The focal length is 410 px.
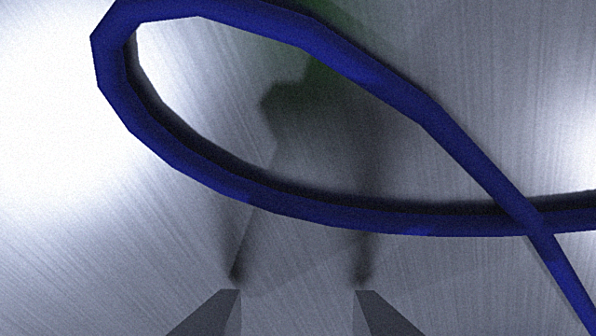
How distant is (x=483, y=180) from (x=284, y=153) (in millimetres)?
43

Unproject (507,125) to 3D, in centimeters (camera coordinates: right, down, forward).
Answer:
(4.3, -0.9, 8.4)

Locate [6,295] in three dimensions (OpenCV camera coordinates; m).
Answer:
(-0.089, 0.039, 0.124)

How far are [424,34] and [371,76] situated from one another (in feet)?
0.040

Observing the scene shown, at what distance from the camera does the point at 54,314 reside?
13.0 cm

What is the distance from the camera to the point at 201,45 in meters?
0.074

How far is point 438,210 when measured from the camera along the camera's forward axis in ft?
0.325

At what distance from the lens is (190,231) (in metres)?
0.105

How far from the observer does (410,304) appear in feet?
0.407

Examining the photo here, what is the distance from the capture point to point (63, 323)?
134 mm

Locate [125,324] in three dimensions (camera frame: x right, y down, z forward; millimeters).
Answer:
(-57, 51, 133)

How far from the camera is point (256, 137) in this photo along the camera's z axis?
0.283 ft

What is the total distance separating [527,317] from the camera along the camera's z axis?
12.8 cm

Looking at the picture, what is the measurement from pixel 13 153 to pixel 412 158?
0.290 ft

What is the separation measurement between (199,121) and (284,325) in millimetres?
79

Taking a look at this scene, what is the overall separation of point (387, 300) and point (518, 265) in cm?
3.8

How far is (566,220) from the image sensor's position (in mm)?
94
